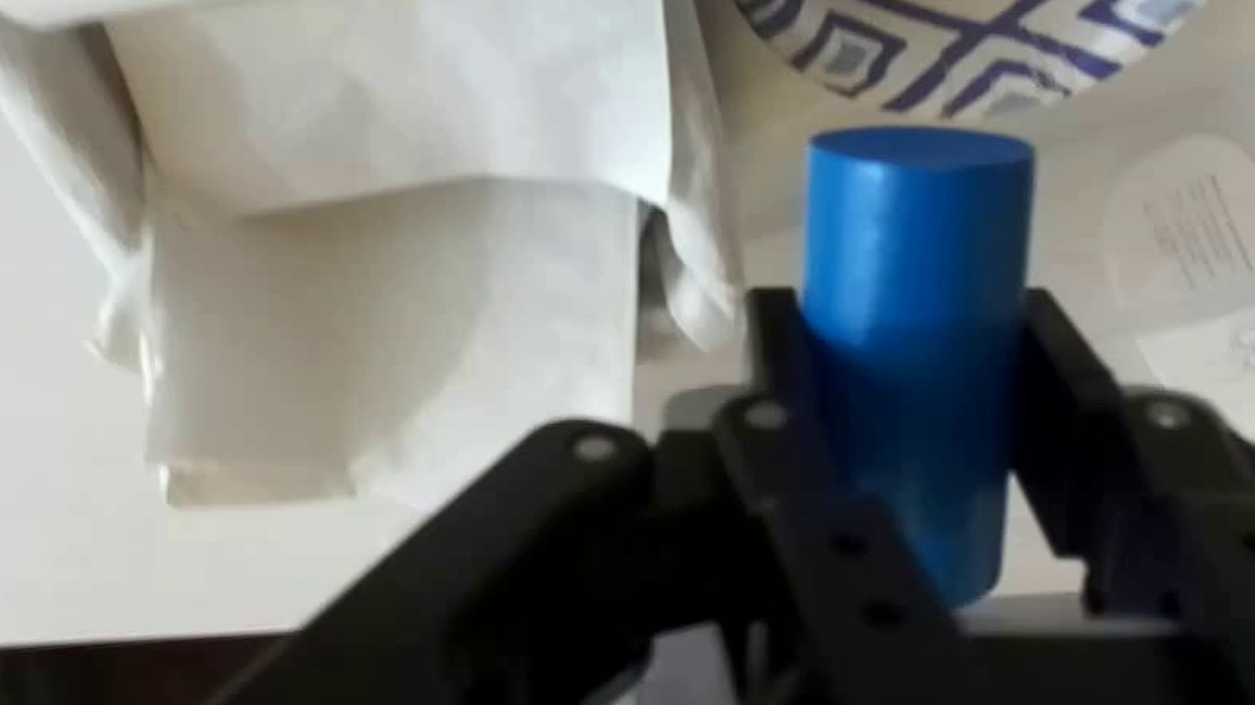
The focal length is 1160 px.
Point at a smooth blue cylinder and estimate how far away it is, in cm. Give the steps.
Location: (915, 190)
Endpoints: (815, 358), (1012, 370)
Size in pixels = sqrt((1012 - 815)^2 + (370 - 358)^2) = 197 px
Physical size: about 2.5 cm
Depth = focal length * physical size / size in pixels = 1160 * 2.5 / 197 = 14.7 cm
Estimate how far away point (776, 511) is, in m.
0.101
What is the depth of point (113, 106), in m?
0.256
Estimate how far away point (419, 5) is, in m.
0.245
